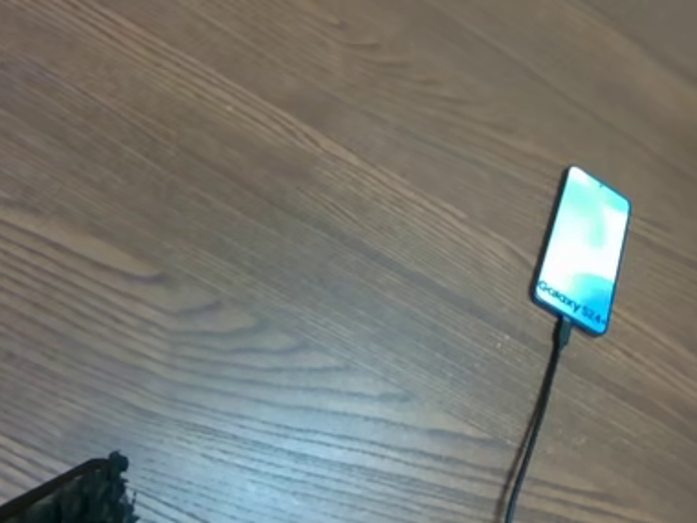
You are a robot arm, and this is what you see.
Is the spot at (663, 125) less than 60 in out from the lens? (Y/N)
Y.

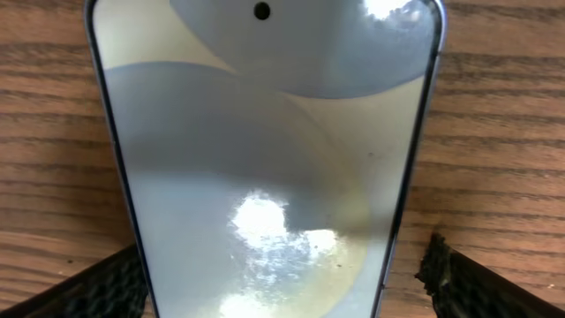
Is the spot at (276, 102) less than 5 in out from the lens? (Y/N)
Y.

